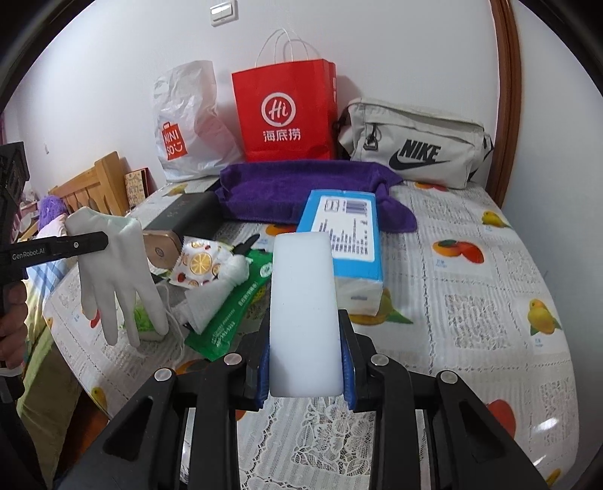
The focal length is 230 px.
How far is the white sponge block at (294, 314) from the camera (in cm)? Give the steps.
True size: about 2.9 cm
Opposite edges: (270, 316), (337, 313)
Apparent size = sqrt((337 - 270)^2 + (316 - 313)^2) = 67 px
Distance from the camera = focal length * true size / apparent size = 230 * 2.9 / 67 = 10.0 cm
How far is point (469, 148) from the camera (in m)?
0.387
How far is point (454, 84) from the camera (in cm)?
39.4
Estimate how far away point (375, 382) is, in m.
0.068
